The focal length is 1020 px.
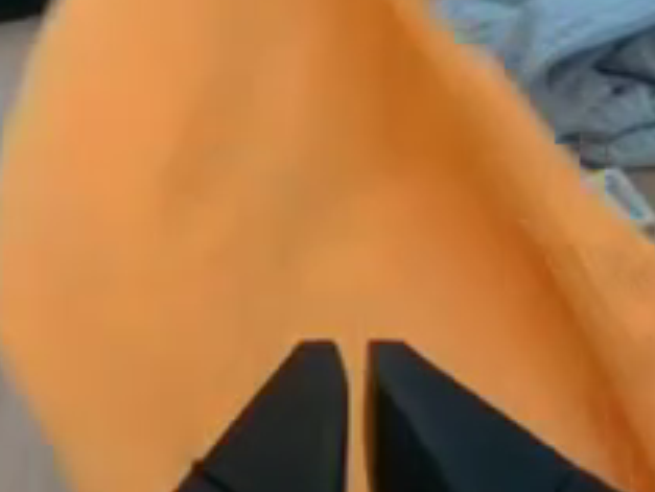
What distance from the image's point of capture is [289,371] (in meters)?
0.096

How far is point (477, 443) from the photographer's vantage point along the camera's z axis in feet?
0.264

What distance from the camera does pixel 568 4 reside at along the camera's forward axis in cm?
38.0

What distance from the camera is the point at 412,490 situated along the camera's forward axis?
8.3 centimetres

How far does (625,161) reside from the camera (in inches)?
14.78

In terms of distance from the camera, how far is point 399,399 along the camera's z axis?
3.54 inches
